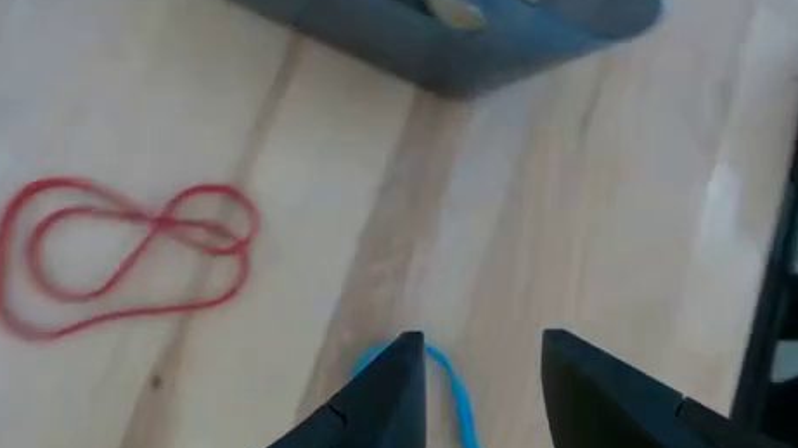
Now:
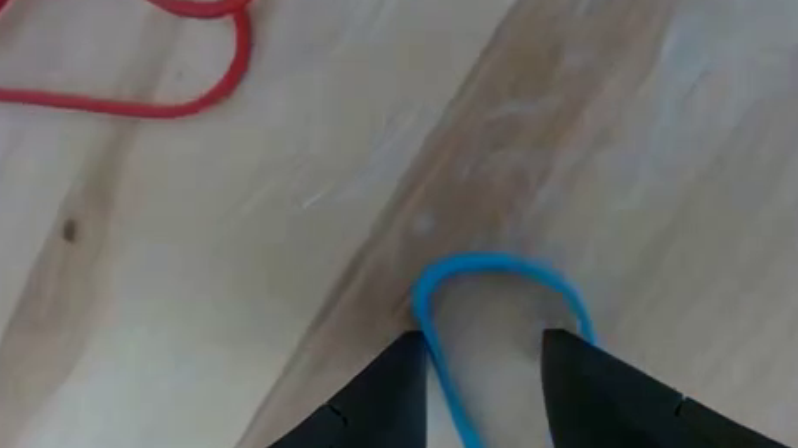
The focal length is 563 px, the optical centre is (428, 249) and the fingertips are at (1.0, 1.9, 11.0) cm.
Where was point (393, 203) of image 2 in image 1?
[330, 327]
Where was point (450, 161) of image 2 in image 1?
[355, 299]
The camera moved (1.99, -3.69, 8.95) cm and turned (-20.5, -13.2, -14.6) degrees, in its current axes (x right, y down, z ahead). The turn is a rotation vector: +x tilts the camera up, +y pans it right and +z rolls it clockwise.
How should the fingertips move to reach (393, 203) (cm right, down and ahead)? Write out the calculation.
In image 1: (330, 327)
Lens distortion: small
Corrected for the turn = (330, 327) rotated by (20.5, 13.2, 14.6) degrees = (470, 114)
Shift in y = 114 - 203 = -89 px
Pixels from centre = 114 - 249 = -135 px
Depth = (focal length * move down - pixels from centre * move ahead) / shift = (563 * (-3.69) - (-135) * 8.95) / (-89) = (-2077.47 - (-1208.25)) / (-89) = -869.22 / (-89) = 9.8 cm
Right of the camera = (x - centre x) * depth / focal length = (393 - 428) * 9.8 / 563 = -0.6 cm
Down from the camera = (y - centre y) * depth / focal length = (203 - 249) * 9.8 / 563 = -0.8 cm
Offset = (right, down, depth) - fingertips = (-0.6, -0.8, 9.8) - (1.0, 1.9, 11.0) = (-1.6, -2.7, -1.2) cm
Between the fingers? no
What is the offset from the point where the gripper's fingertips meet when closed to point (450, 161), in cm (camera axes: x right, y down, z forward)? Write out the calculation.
In image 1: (355, 299)
Lens distortion: small
Corrected for the turn = (355, 299) rotated by (20.5, 13.2, 14.6) degrees = (501, 91)
Shift in y = 91 - 161 = -70 px
Pixels from centre = 91 - 249 = -158 px
Depth = (focal length * move down - pixels from centre * move ahead) / shift = (563 * (-3.69) - (-158) * 8.95) / (-70) = (-2077.47 - (-1414.1)) / (-70) = -663.37 / (-70) = 9.5 cm
Right of the camera = (x - centre x) * depth / focal length = (450 - 428) * 9.5 / 563 = 0.4 cm
Down from the camera = (y - centre y) * depth / focal length = (161 - 249) * 9.5 / 563 = -1.5 cm
Offset = (right, down, depth) - fingertips = (0.4, -1.5, 9.5) - (1.0, 1.9, 11.0) = (-0.6, -3.4, -1.5) cm
Between the fingers? no
